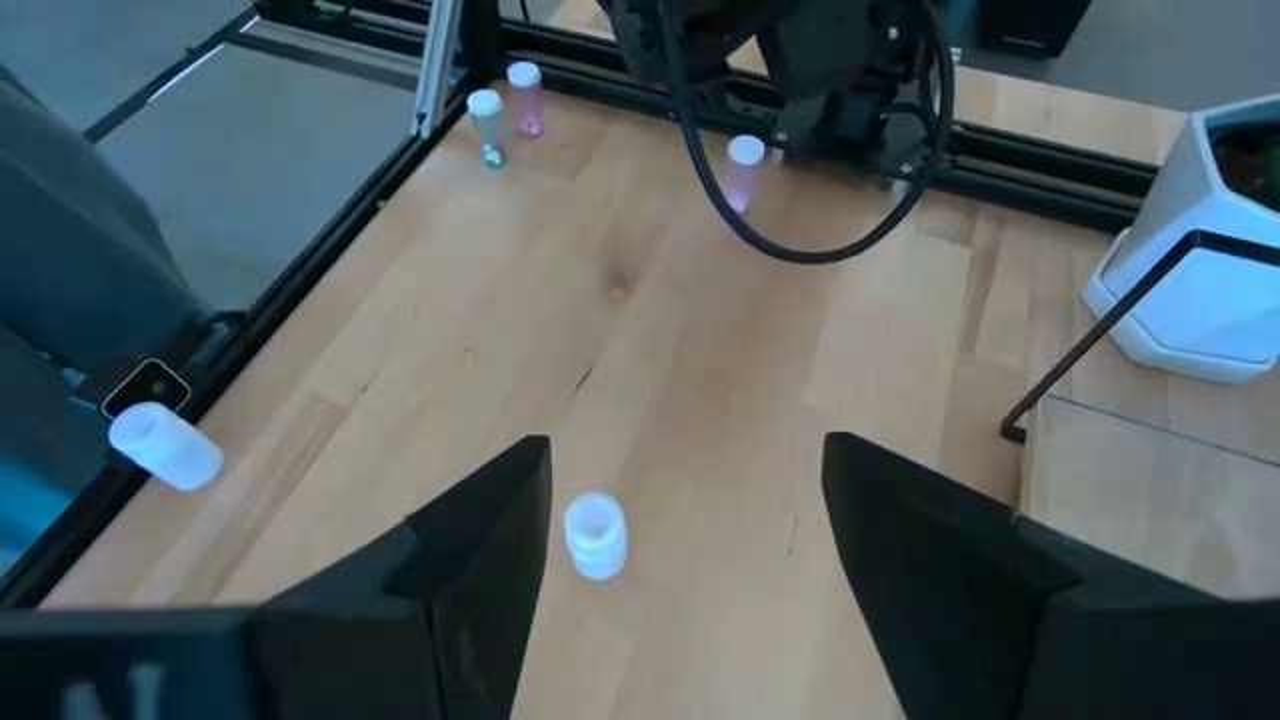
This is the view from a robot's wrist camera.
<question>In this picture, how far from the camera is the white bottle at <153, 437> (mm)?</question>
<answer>The camera is 372 mm from the white bottle at <153, 437>.</answer>
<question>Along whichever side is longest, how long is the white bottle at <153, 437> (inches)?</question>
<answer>It measures roughly 2.6 in.</answer>
